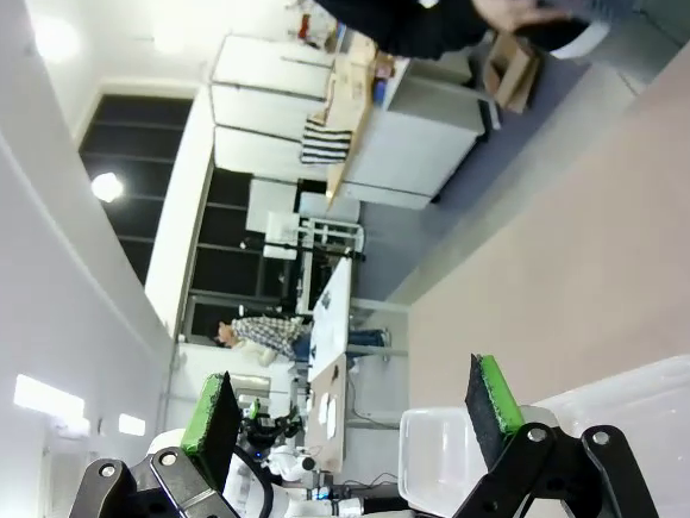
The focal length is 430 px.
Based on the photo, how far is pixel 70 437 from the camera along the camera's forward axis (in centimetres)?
234.9

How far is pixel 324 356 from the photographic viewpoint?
2.278m

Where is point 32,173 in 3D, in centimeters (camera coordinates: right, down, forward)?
(-174.4, -49.8, 193.8)

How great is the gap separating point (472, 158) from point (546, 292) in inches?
88.67

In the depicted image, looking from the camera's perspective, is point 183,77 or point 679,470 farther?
point 183,77

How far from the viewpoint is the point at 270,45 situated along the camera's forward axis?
4.471 metres

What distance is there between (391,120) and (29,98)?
2126 mm

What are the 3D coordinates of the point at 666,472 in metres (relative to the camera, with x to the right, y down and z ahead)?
(0.377, 0.242, 0.355)

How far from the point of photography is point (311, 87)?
4.782 meters

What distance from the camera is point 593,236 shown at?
567 mm

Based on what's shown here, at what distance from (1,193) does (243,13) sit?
346.5 cm

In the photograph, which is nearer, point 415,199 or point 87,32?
point 415,199

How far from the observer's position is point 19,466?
5.536 feet

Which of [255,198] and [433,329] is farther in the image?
[255,198]

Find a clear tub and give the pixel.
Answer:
(651, 401)

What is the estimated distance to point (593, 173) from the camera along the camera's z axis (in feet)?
1.890

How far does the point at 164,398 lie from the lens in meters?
4.830

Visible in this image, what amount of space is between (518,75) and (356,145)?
111.8 cm
